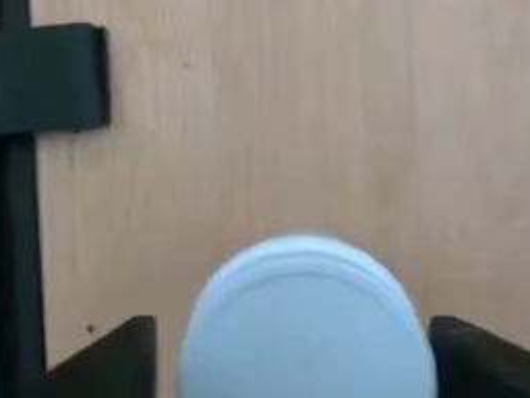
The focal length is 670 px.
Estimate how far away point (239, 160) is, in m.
0.173
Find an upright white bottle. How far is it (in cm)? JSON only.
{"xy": [305, 372], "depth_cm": 8.7}
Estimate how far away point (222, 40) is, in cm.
17.1
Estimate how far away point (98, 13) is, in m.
0.175
